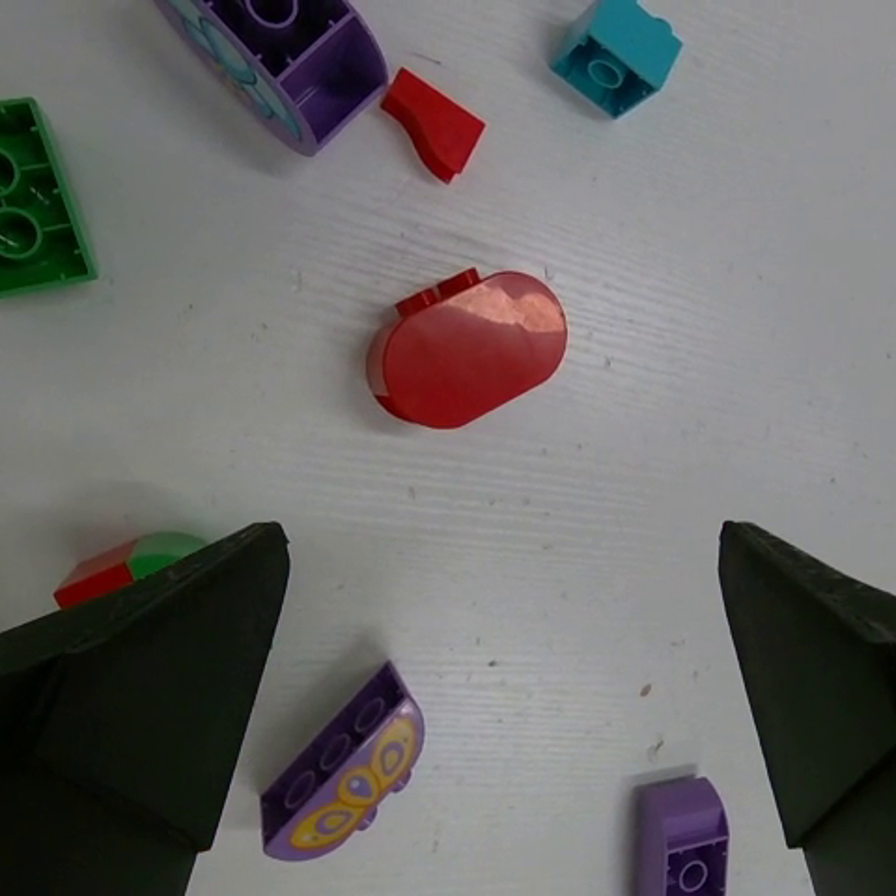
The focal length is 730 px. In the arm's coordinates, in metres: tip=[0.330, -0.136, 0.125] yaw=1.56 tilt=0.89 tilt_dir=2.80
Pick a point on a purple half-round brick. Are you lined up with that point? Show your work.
Purple half-round brick: at (303, 60)
Where the gripper would land if lowered vertically: (388, 487)
Error right in the picture ≈ -0.030 m
Error up in the picture ≈ 0.120 m
Picture right, in the arm's axes = (cos(yaw), sin(yaw)) = (cos(1.56), sin(1.56)) = (0.011, 1.000)
Picture up, in the arm's axes = (-sin(yaw), cos(yaw)) = (-1.000, 0.011)
Move = error right × picture right + error up × picture up = -0.030 × (0.011, 1.000) + 0.120 × (-1.000, 0.011) = (-0.120, -0.029) m
Target = tip + move = (0.330, -0.136) + (-0.120, -0.029) = (0.210, -0.165) m
Distance to move = √((-0.120)² + (-0.029)²) = 0.123 m
Lined up (within 0.02 m)? 0.123 ≥ 0.02, so no
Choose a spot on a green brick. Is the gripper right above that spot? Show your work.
Green brick: at (0, 204)
Where the gripper would land if lowered vertically: (388, 487)
Error right in the picture ≈ -0.106 m
Error up in the picture ≈ 0.082 m
Picture right, in the arm's axes = (cos(yaw), sin(yaw)) = (cos(1.56), sin(1.56)) = (0.011, 1.000)
Picture up, in the arm's axes = (-sin(yaw), cos(yaw)) = (-1.000, 0.011)
Move = error right × picture right + error up × picture up = -0.106 × (0.011, 1.000) + 0.082 × (-1.000, 0.011) = (-0.083, -0.105) m
Target = tip + move = (0.330, -0.136) + (-0.083, -0.105) = (0.247, -0.241) m
Distance to move = √((-0.083)² + (-0.105)²) = 0.134 m
Lined up (within 0.02 m)? 0.134 ≥ 0.02, so no
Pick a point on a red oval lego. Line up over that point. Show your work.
Red oval lego: at (460, 353)
Where the gripper would land if lowered vertically: (388, 487)
Error right in the picture ≈ 0.017 m
Error up in the picture ≈ 0.044 m
Picture right, in the arm's axes = (cos(yaw), sin(yaw)) = (cos(1.56), sin(1.56)) = (0.011, 1.000)
Picture up, in the arm's axes = (-sin(yaw), cos(yaw)) = (-1.000, 0.011)
Move = error right × picture right + error up × picture up = 0.017 × (0.011, 1.000) + 0.044 × (-1.000, 0.011) = (-0.044, 0.017) m
Target = tip + move = (0.330, -0.136) + (-0.044, 0.017) = (0.286, -0.119) m
Distance to move = √((-0.044)² + 0.017²) = 0.047 m
Already lined up (within 0.02 m)? 0.047 ≥ 0.02, so no
